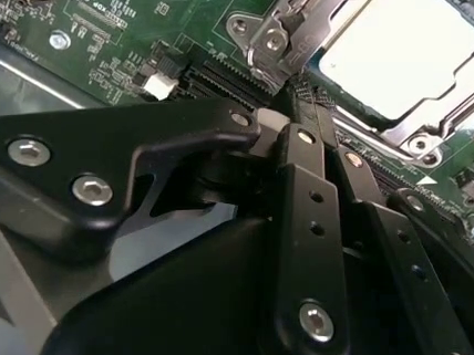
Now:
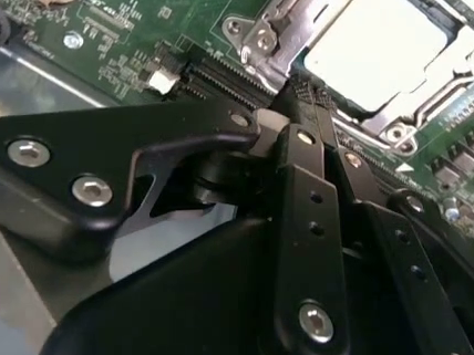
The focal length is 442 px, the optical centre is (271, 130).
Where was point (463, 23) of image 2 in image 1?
out of view
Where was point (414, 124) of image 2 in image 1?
[440, 134]
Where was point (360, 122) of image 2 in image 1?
[380, 131]
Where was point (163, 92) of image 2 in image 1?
[160, 98]
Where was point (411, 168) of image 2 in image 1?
[434, 181]
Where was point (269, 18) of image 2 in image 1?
[280, 15]
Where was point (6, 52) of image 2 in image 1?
out of view
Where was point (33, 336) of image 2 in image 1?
on the gripper
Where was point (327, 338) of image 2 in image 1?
on the gripper
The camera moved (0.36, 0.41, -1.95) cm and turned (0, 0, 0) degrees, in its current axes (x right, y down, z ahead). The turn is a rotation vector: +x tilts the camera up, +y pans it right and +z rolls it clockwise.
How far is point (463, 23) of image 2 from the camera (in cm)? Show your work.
Match in image 1: out of view, so can't triangulate
Depth ≈ 15.9 cm
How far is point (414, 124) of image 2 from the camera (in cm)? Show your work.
Match in image 1: (440, 134)
Lens distortion: small
Corrected for the turn = (440, 134) rotated by (0, 0, 0) degrees = (440, 134)
Shift in x = 440 − 414 = 26 px
Pixels from centre = 440 − 271 = 169 px
Depth = (focal length × move right − pixels from centre × move ahead) / shift = (442 × 0.36 − 169 × (-1.95)) / 26 = (159.12 − (-329.55)) / 26 = 488.67 / 26 = 18.8 cm
